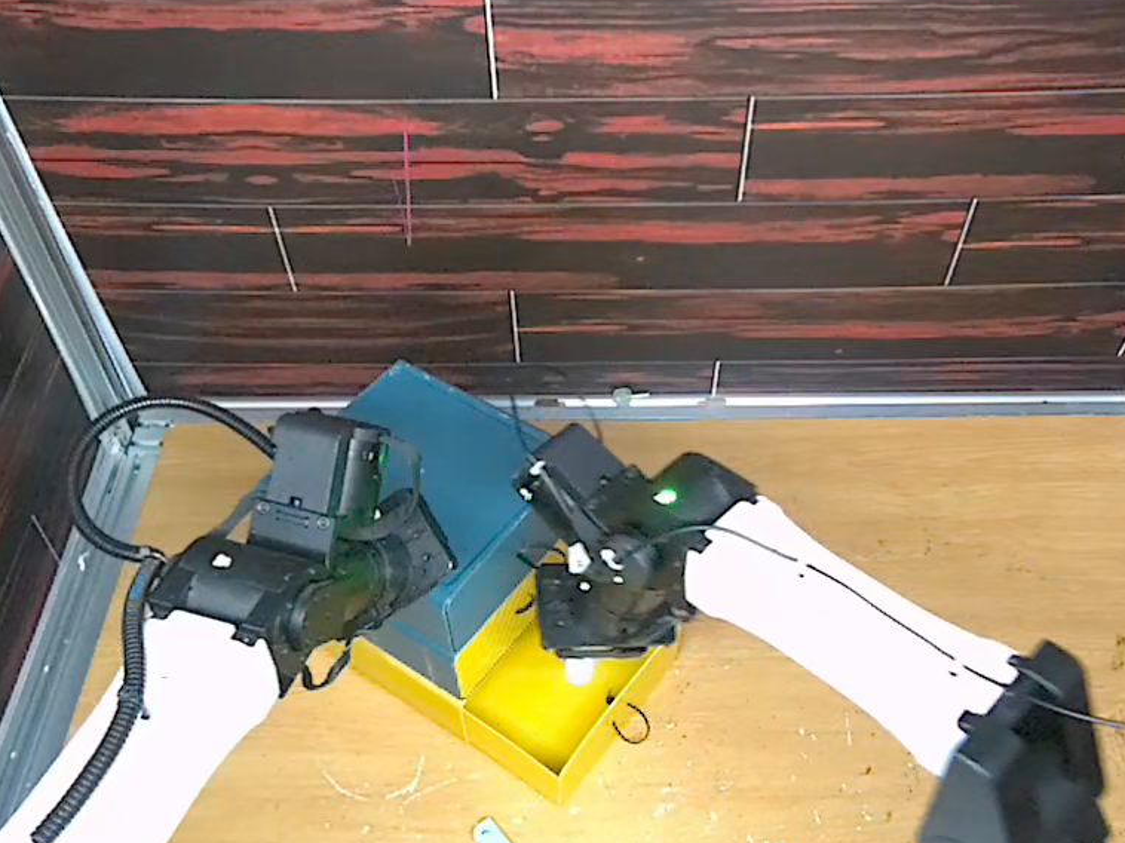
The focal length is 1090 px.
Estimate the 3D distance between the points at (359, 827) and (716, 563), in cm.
48.0
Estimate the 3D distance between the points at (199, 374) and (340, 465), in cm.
71.7
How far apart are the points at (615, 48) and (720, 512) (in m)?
0.495
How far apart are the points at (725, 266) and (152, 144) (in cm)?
55.5
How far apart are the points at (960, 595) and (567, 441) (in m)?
0.554
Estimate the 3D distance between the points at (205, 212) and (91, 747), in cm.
72.0
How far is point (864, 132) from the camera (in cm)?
97.8
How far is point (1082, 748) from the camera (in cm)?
56.9
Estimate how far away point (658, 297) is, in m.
1.147
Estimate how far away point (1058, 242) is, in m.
1.089
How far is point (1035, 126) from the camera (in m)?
0.970
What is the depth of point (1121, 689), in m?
1.008
